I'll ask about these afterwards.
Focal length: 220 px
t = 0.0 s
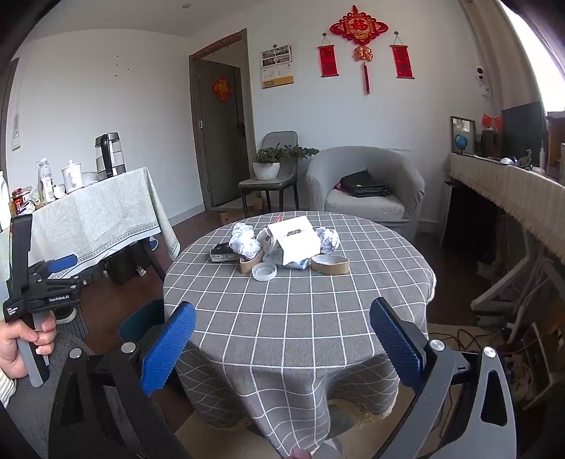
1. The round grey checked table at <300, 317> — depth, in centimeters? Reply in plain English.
About 26 centimetres from the camera.
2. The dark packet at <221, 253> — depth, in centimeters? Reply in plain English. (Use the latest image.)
39 centimetres from the camera.
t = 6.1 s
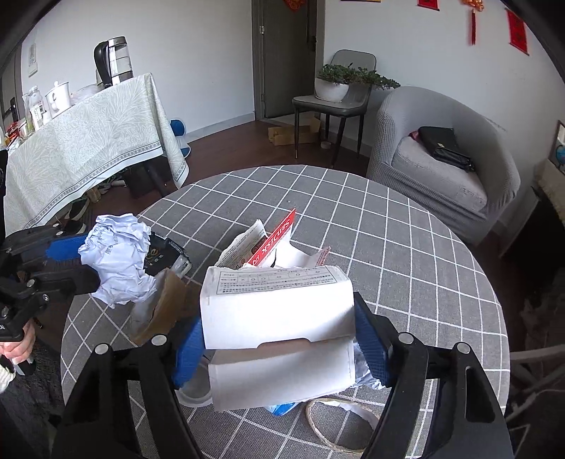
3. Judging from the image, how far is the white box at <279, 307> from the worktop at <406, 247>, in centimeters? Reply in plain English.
18 centimetres or so.
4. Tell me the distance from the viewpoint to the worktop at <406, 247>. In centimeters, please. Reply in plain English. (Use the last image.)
It's about 21 centimetres away.
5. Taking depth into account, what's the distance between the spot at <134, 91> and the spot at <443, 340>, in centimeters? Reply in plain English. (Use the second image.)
That's roughly 83 centimetres.
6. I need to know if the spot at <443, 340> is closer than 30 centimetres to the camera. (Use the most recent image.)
Yes
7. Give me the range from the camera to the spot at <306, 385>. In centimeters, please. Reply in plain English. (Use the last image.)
Maybe 9 centimetres.
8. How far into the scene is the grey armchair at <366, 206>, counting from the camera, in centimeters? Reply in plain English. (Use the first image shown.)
Maybe 115 centimetres.
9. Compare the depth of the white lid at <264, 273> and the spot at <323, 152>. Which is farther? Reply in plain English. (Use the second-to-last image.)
Probably the spot at <323, 152>.
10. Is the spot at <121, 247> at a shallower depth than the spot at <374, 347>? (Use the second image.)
No
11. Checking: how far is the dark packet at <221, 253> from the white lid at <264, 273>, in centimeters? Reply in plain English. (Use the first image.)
My estimate is 10 centimetres.
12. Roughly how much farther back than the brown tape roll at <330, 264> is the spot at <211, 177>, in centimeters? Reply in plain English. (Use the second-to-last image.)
Roughly 225 centimetres farther from the camera.
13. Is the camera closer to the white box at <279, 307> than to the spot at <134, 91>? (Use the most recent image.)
Yes
